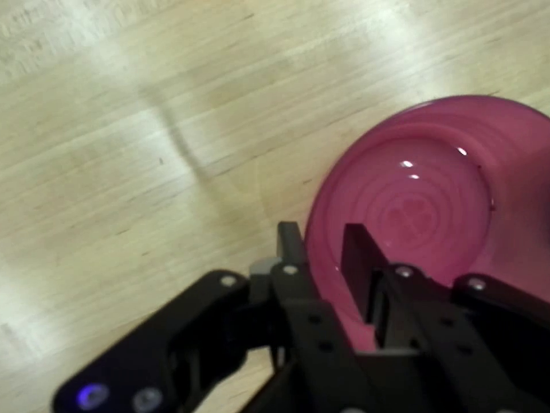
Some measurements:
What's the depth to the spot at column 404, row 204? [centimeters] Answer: 20.5 cm or so.
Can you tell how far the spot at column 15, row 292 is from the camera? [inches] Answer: 8.2 in, roughly.
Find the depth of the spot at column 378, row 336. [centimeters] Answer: Maybe 13.5 cm.
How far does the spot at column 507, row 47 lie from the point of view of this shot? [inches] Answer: 7.9 in or so.
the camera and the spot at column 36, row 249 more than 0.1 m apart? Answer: yes
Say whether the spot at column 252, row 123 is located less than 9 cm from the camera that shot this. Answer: no
